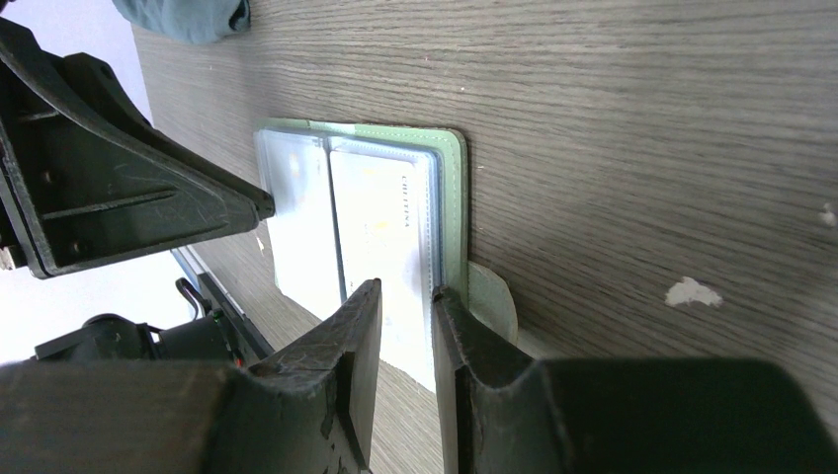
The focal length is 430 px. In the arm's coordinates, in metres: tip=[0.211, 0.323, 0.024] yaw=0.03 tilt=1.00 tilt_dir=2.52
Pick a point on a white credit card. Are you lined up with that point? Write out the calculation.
White credit card: at (379, 185)
Where the gripper would land if lowered straight down: (420, 288)
Offset right in the picture ≈ -0.021 m
Offset up in the picture ≈ 0.035 m
Picture right, in the arm's axes = (cos(yaw), sin(yaw)) = (cos(0.03), sin(0.03)) = (1.000, 0.030)
Picture up, in the arm's axes = (-sin(yaw), cos(yaw)) = (-0.030, 1.000)
Move = offset right × picture right + offset up × picture up = -0.021 × (1.000, 0.030) + 0.035 × (-0.030, 1.000) = (-0.022, 0.034) m
Goal = tip + move = (0.211, 0.323) + (-0.022, 0.034) = (0.189, 0.357) m
Length of the move = √((-0.022)² + 0.034²) = 0.040 m
Lined up (within 0.02 m)? 0.040 ≥ 0.02, so no
